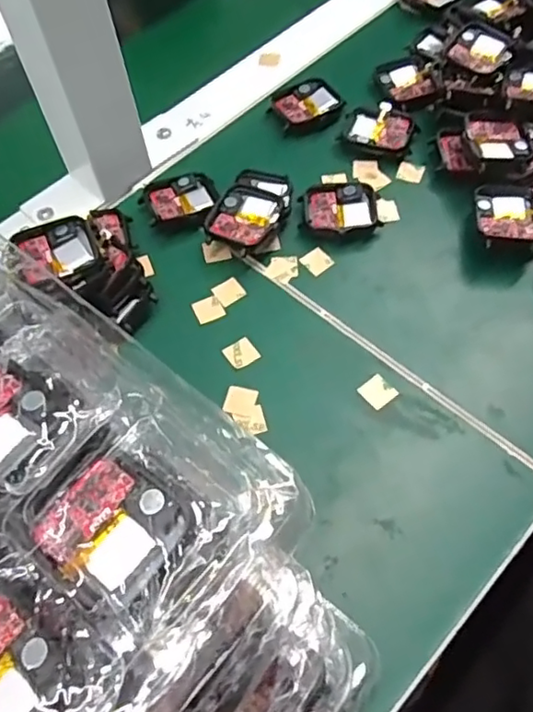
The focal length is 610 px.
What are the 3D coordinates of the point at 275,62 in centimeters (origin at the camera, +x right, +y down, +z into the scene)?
(0.7, -21.6, 45.7)

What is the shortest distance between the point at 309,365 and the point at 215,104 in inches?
8.69

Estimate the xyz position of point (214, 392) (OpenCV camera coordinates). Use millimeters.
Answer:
(-27, 19, 316)

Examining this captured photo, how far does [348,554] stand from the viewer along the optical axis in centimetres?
27.2

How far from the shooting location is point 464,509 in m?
0.279

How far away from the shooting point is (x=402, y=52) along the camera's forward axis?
0.440 metres

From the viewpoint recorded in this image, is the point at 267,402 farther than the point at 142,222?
No

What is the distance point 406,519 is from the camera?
0.279 meters

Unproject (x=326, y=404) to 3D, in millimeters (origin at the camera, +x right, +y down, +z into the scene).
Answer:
(30, 25, 311)

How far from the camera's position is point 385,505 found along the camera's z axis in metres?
0.283

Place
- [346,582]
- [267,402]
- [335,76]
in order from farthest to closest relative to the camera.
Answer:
[335,76] > [267,402] > [346,582]

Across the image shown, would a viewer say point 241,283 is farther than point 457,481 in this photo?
Yes

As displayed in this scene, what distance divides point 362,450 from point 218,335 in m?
0.100

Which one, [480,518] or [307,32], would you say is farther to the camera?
[307,32]

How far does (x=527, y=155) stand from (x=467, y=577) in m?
0.240

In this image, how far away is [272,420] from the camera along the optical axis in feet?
1.009

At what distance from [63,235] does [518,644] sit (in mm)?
503

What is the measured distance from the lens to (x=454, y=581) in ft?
0.866

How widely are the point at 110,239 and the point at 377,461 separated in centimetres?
18.4

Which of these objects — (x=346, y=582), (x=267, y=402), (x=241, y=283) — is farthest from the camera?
(x=241, y=283)

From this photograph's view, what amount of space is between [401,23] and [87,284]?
323mm

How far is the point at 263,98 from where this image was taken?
436mm

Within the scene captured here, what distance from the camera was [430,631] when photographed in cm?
25.6
